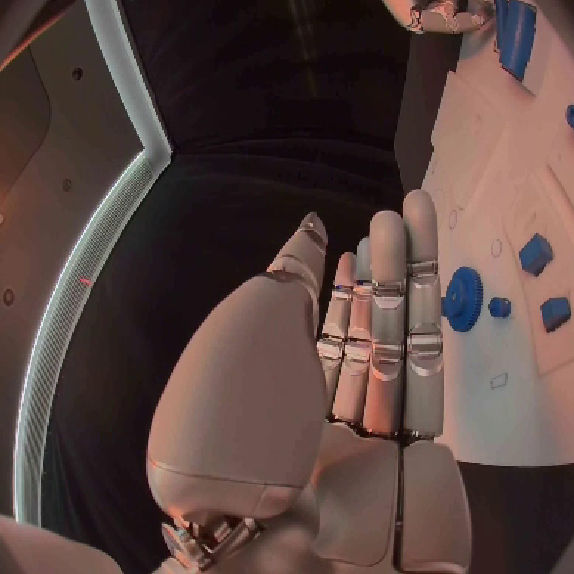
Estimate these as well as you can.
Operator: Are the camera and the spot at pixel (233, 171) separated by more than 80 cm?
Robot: yes
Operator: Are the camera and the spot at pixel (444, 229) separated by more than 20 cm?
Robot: yes
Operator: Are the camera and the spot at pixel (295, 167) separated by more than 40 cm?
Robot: yes
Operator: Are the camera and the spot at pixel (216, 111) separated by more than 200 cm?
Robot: no
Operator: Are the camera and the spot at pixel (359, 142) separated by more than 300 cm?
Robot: no
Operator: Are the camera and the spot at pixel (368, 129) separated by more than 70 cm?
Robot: yes
